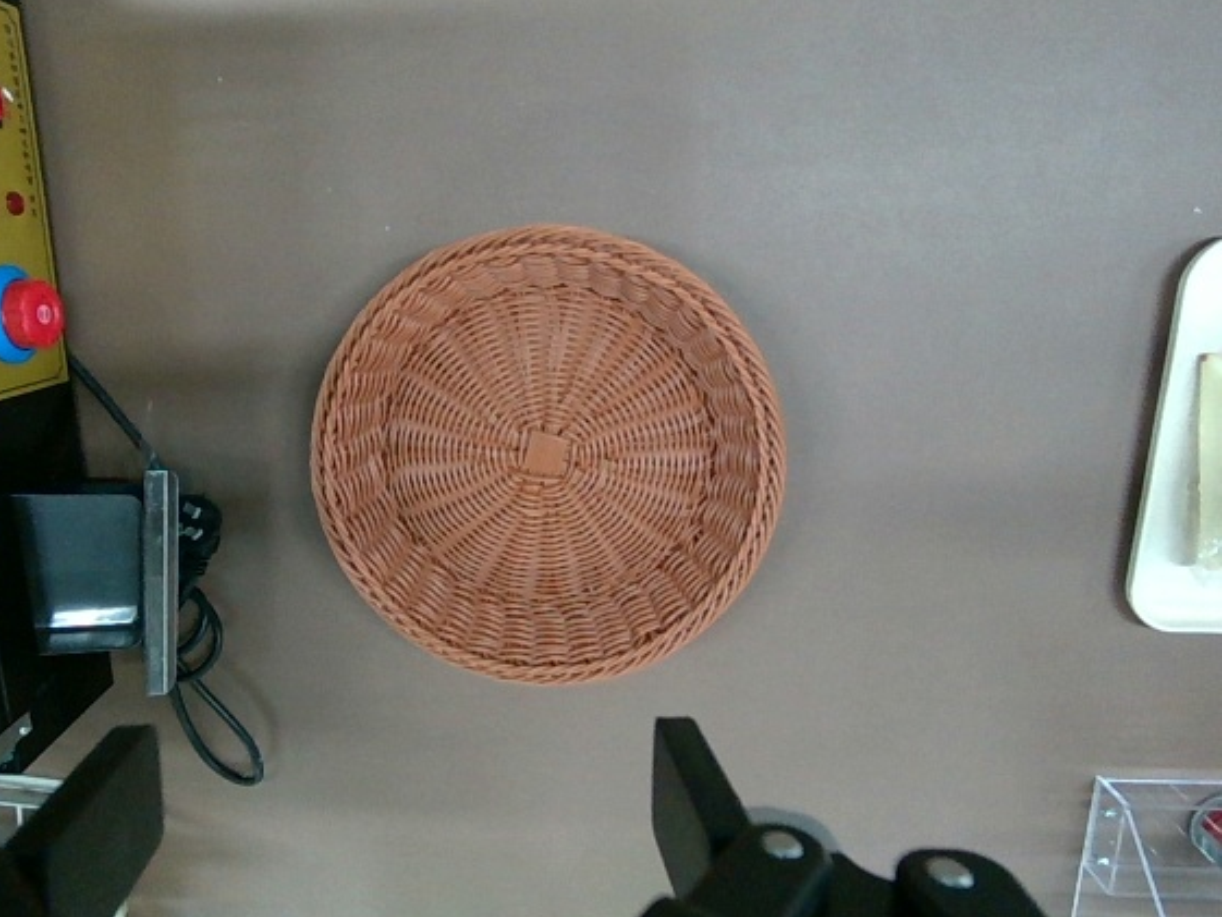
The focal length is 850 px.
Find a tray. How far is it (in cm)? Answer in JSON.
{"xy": [1177, 539], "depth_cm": 56.8}
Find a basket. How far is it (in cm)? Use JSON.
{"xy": [547, 451], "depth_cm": 56.1}
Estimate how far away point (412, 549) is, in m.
0.578
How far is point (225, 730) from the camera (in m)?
0.644
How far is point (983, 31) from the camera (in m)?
0.504
